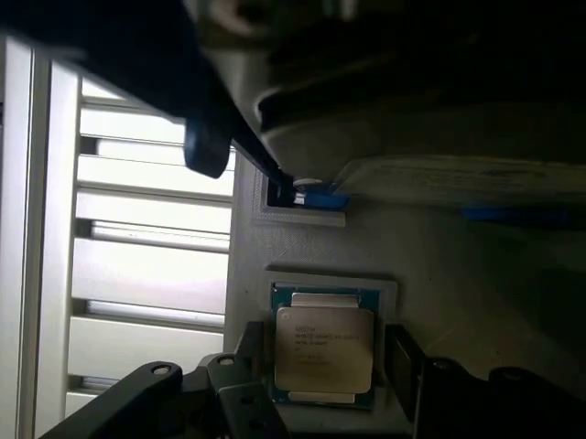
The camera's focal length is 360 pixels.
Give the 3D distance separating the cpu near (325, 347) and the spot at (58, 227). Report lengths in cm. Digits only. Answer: 14.0
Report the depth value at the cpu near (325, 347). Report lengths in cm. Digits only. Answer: 15.2
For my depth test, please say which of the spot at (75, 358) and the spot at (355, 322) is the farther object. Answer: spot at (75, 358)
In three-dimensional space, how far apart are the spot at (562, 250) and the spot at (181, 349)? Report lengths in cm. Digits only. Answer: 18.3
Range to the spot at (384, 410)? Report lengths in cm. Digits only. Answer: 16.5
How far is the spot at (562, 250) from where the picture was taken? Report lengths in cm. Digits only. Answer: 16.0
